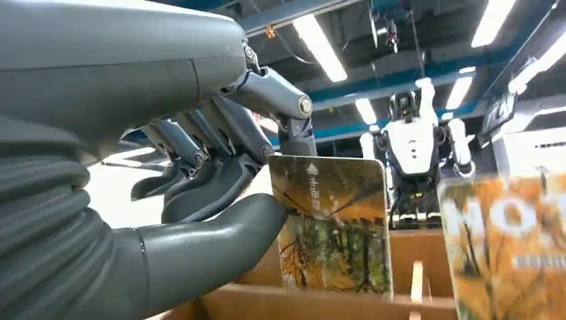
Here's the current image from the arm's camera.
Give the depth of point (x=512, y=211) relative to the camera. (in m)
Around 0.069 m.
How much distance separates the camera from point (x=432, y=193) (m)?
Around 1.518 m.
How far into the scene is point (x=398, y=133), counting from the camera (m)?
Around 1.592 m.
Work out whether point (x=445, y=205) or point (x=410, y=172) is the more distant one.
Point (x=410, y=172).
